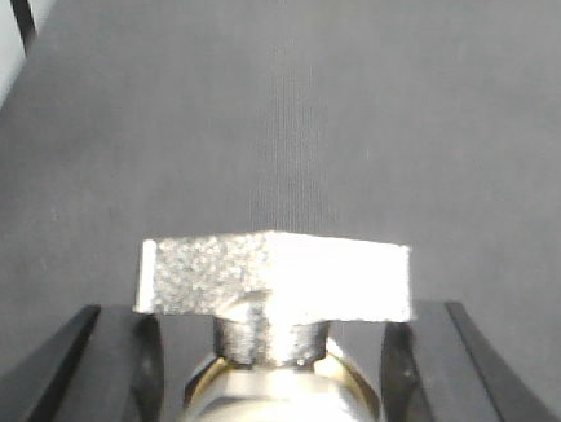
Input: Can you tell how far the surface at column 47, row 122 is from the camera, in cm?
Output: 53.9 centimetres or so.
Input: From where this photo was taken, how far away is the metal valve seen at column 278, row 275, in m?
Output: It's roughly 0.100 metres from the lens.
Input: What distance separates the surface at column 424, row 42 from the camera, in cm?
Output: The depth is 62.8 centimetres.
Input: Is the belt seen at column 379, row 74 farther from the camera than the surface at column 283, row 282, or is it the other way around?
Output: The belt seen at column 379, row 74, I'd say.
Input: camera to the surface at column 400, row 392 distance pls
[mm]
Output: It's 100 millimetres away.
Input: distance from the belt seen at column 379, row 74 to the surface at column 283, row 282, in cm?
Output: They're about 51.6 centimetres apart.
